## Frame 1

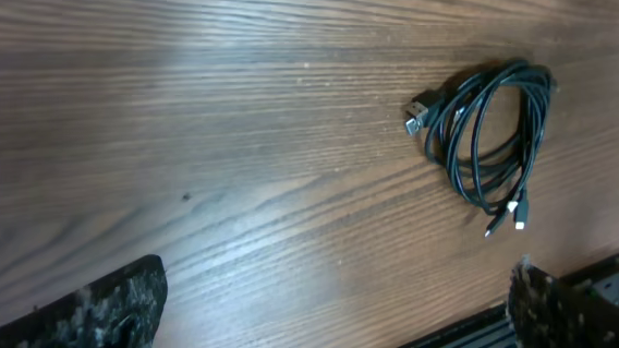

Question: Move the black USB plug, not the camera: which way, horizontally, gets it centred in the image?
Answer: left

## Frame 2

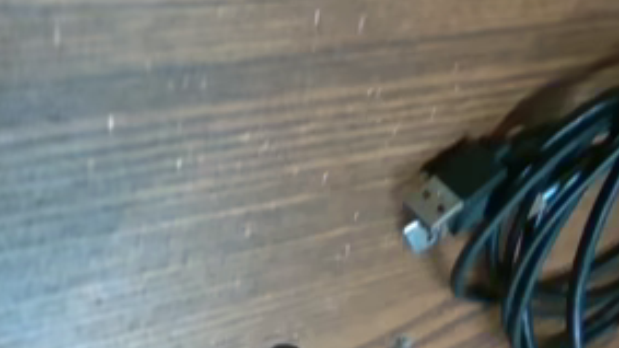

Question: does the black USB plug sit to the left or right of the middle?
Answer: right

